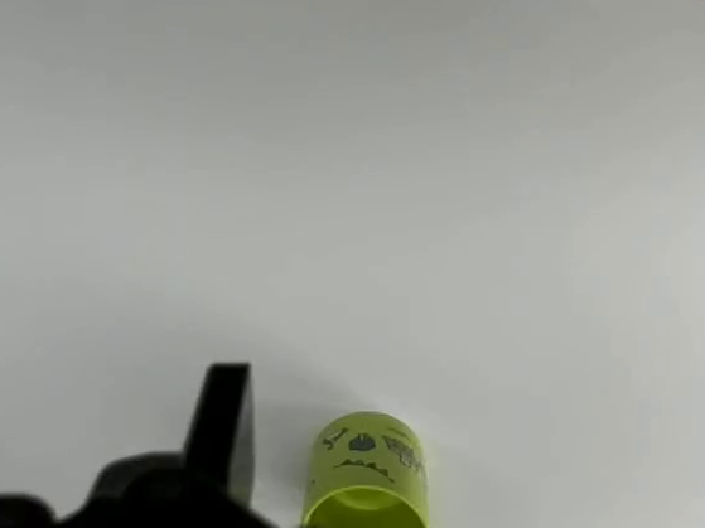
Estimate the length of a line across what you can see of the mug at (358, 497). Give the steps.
Actual size: about 7.8 cm
Endpoints: (306, 491), (428, 506)
Size in pixels = sqrt((428 - 306)^2 + (506 - 491)^2) = 123 px
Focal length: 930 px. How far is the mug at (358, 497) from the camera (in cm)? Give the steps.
Distance = focal length * actual size / size in pixels = 930 * 7.8 / 123 = 59.0 cm
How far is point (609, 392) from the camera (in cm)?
65.5
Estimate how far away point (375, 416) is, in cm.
66.8
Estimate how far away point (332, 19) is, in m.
0.570
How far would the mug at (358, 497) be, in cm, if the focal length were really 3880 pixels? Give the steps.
Distance = focal length * actual size / size in pixels = 3880 * 7.8 / 123 = 246.0 cm
